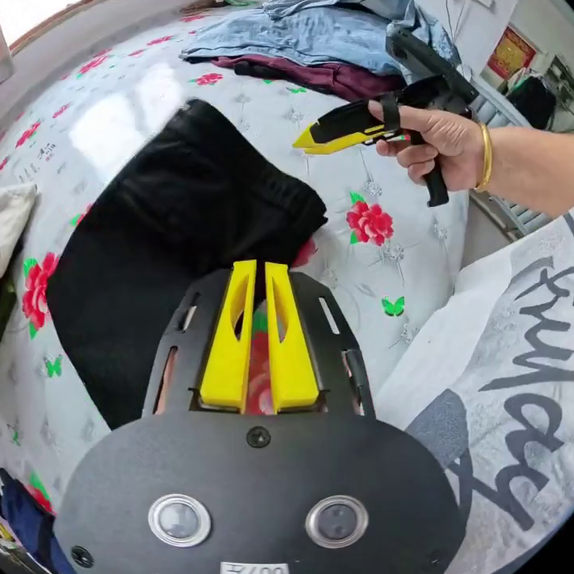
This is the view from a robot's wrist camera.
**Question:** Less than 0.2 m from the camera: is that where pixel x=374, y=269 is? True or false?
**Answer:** false

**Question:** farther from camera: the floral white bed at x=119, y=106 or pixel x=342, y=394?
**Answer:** floral white bed at x=119, y=106

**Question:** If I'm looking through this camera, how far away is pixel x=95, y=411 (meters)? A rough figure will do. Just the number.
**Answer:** 0.22

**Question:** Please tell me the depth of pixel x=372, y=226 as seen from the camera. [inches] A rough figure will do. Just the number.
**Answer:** 13

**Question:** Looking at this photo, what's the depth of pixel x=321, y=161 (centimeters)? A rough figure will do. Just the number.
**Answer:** 36

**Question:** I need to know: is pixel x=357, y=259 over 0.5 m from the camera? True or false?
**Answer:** false

